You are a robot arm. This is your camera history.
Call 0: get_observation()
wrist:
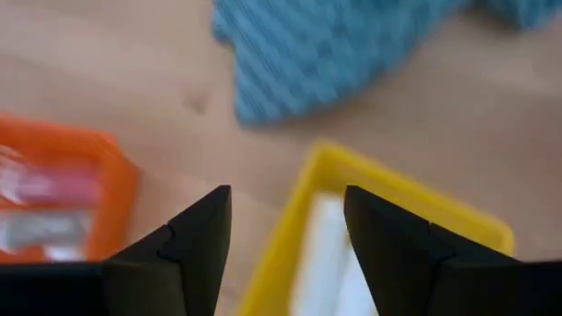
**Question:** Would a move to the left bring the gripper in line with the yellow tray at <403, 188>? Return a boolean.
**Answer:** False

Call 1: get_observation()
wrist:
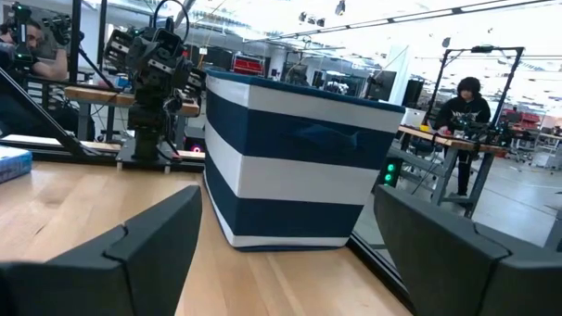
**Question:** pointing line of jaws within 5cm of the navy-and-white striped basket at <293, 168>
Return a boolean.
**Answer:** False

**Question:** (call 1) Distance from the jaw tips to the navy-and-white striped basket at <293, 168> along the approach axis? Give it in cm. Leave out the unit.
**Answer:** 29.8

